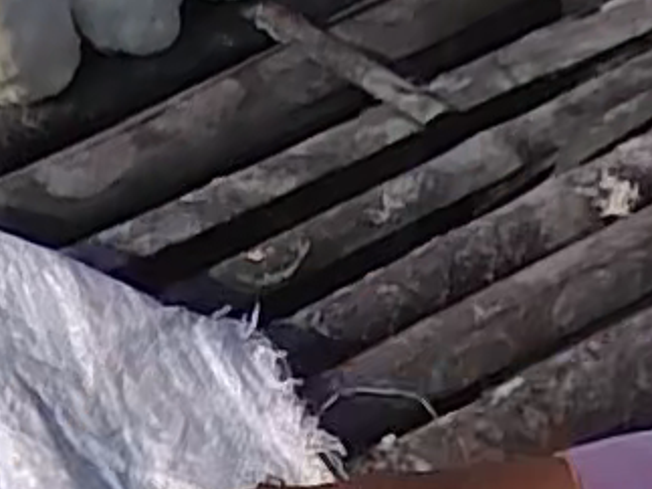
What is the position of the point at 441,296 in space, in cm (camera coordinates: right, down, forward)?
(5.9, 2.7, 65.0)

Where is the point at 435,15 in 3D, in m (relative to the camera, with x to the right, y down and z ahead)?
(0.069, -0.147, 0.810)

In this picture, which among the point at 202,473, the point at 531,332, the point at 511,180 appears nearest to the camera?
the point at 202,473

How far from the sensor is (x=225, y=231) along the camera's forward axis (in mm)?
672

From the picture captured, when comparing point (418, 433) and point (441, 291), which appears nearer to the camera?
point (418, 433)

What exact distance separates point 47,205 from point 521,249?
0.872ft

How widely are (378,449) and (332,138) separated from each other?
0.748 feet

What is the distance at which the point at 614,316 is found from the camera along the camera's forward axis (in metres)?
0.616

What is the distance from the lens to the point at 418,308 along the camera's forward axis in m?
0.646

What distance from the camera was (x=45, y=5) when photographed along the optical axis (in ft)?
2.424

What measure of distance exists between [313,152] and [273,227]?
0.184 ft

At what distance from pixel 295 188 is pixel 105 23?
18.3 cm

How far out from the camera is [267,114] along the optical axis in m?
0.765

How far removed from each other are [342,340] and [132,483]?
5.49 inches

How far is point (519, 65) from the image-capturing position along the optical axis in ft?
2.486

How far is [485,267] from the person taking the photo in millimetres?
657

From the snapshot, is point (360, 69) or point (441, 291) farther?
point (360, 69)

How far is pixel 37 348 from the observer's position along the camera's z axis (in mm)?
581

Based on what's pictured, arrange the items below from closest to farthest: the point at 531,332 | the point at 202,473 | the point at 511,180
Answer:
the point at 202,473 → the point at 531,332 → the point at 511,180

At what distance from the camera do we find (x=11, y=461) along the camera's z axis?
0.545 meters

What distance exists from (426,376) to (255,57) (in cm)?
27.4

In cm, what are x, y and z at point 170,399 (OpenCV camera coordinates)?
(-7.3, 7.2, 56.6)
